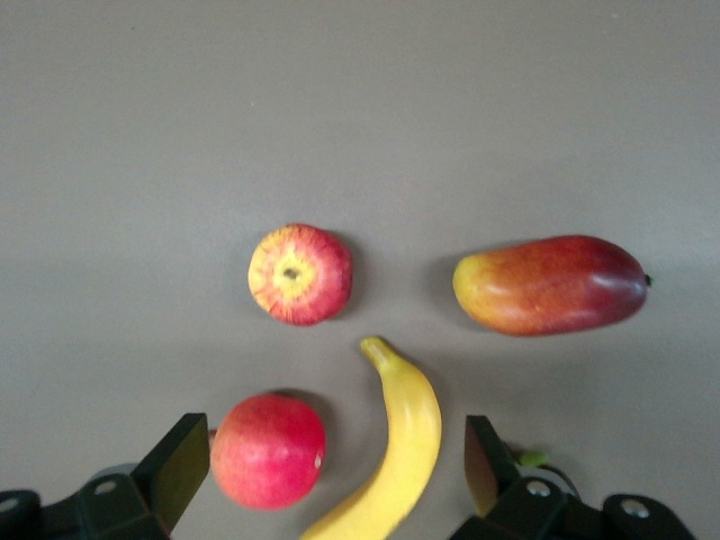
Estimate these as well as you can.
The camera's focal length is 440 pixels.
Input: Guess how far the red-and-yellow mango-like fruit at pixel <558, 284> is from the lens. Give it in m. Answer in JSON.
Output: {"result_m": 0.269}
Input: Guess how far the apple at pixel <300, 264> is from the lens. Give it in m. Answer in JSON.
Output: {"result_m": 0.283}
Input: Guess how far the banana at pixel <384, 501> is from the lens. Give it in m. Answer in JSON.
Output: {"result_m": 0.304}
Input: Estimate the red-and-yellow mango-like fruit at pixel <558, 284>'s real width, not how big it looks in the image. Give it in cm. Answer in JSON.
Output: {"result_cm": 6.0}
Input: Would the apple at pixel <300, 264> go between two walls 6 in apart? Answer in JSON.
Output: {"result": true}
